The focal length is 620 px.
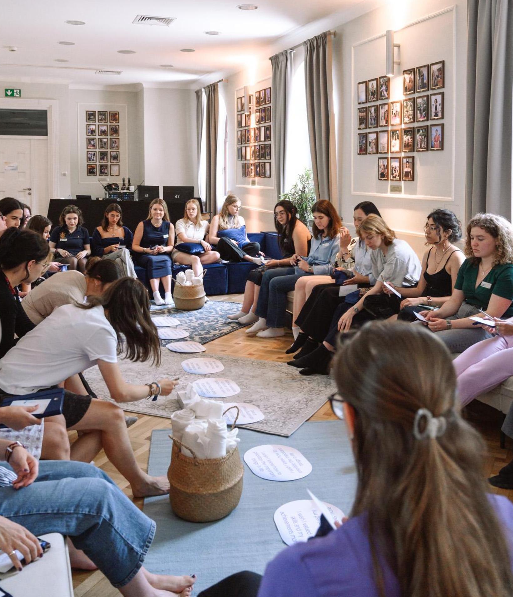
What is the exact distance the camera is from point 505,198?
16.4 ft

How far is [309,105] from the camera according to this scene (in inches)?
315

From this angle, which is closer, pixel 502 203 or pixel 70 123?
pixel 502 203

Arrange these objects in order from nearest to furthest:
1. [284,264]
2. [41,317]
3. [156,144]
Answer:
1. [41,317]
2. [284,264]
3. [156,144]

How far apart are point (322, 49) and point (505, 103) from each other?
10.7 feet

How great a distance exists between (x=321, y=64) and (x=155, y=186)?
5.87 meters

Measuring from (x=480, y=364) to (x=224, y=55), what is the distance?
26.5 feet

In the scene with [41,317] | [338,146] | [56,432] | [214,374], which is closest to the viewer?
[56,432]

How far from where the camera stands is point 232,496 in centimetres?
277

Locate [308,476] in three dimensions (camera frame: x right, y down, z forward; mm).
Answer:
(268, 914, 3168)

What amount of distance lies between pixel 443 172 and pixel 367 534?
546 centimetres

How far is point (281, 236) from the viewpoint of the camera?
657 centimetres

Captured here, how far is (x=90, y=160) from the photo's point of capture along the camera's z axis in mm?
13977

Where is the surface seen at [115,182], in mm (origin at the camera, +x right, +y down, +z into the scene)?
(-3238, -2660, 14102)

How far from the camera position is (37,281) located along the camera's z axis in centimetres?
590

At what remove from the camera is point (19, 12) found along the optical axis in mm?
7450

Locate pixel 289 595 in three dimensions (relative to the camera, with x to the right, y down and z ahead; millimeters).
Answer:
(46, 419, 868)

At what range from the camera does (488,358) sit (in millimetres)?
3478

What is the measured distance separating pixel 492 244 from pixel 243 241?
5.16 metres

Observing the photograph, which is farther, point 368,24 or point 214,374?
point 368,24

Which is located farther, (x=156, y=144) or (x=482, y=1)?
(x=156, y=144)

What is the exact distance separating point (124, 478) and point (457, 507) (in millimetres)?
2542

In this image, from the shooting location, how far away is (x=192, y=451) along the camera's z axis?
2645mm
